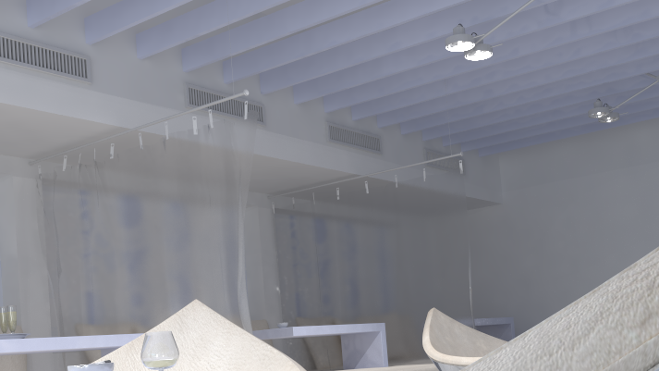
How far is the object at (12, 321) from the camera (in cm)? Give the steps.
Edges: (12, 306), (13, 333)
Real size: about 13.9 cm
Size in the image = sqrt((13 - 12)^2 + (333 - 306)^2) = 27 px
Focal length: about 820 px
Depth = focal length * real size / size in the image = 820 * 13.9 / 27 = 422.1 cm
